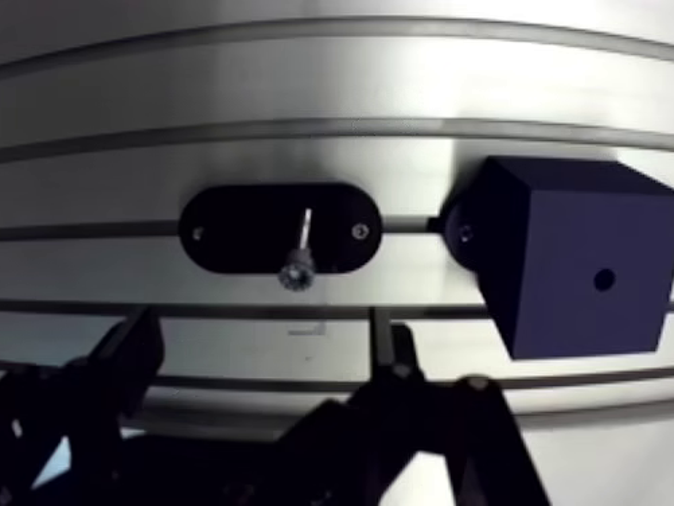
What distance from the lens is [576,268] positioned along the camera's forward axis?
19.0 centimetres

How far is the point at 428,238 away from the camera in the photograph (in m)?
0.26

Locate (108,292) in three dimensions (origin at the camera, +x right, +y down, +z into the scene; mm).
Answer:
(-136, 23, 285)

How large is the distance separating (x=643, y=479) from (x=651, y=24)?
0.31m

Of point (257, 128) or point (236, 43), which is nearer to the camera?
point (236, 43)

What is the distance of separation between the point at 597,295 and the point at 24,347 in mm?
346

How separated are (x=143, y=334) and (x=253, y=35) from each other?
157 mm

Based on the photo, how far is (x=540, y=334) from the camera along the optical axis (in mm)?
201

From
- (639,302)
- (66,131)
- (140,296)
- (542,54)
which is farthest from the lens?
(140,296)

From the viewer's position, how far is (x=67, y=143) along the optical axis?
0.858 ft

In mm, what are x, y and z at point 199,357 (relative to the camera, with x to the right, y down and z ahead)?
(-82, 62, 296)

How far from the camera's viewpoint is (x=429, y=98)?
23.8 centimetres

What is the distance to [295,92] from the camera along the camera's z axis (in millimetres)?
241

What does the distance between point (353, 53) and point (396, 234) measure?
0.309 feet

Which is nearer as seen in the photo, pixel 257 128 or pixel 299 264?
pixel 299 264

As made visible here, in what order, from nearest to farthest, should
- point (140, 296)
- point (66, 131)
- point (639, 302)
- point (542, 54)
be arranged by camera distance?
point (639, 302)
point (542, 54)
point (66, 131)
point (140, 296)

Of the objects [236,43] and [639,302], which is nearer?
[639,302]

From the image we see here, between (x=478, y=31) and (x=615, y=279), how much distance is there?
0.14m

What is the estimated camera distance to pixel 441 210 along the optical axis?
25.8 centimetres

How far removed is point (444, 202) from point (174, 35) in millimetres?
163

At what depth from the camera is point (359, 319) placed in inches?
11.22

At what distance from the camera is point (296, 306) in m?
0.29

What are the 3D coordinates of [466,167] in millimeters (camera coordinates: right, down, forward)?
(64, -43, 250)
